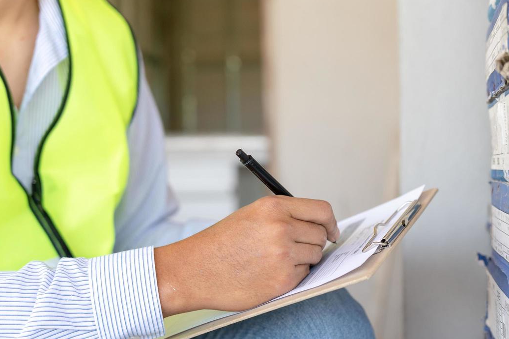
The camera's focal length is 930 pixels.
Measured from the camera, the wooden clipboard at (295, 298) is 71.0 cm away.
To fit around the black pen, the fingers should spread 1.0 cm.
The z-distance from the camera to the white paper at (317, 275) is 74.7 cm.
